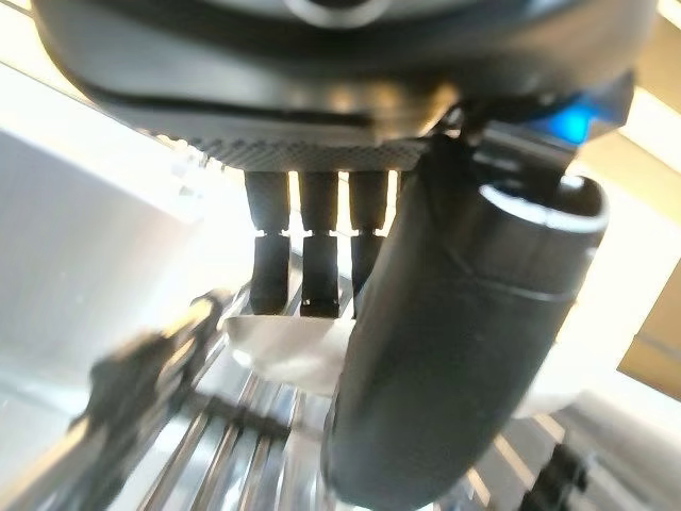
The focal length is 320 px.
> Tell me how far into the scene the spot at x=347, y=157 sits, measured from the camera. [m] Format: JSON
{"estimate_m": 0.08}
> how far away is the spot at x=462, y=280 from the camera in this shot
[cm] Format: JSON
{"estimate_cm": 5}
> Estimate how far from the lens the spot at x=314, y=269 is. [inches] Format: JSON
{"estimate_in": 5}
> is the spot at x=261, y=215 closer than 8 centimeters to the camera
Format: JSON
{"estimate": false}
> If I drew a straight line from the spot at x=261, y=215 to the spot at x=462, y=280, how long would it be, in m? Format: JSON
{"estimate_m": 0.10}
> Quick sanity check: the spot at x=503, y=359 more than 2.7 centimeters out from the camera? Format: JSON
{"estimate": true}
